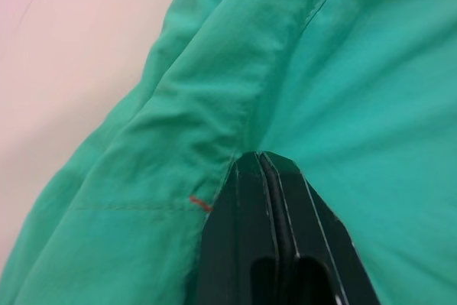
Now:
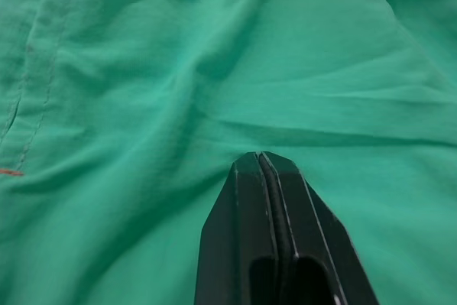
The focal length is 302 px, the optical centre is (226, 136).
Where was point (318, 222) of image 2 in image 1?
on the gripper
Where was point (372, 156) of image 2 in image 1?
out of view
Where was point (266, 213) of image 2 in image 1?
on the gripper
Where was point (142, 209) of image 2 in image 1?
out of view
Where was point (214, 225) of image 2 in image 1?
on the gripper
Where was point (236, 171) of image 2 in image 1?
on the gripper
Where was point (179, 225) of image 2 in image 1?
out of view
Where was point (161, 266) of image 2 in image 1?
out of view
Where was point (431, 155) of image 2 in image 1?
out of view
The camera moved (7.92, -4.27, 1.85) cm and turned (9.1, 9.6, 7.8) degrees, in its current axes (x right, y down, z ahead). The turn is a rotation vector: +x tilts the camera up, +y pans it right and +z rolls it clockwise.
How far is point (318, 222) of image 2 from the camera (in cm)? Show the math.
Same point in image 1: it moves with the camera, so can't triangulate
Depth by eye: about 6.6 cm
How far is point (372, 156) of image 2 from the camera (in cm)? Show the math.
Same point in image 1: out of view, so can't triangulate
Depth by eye: about 9.5 cm
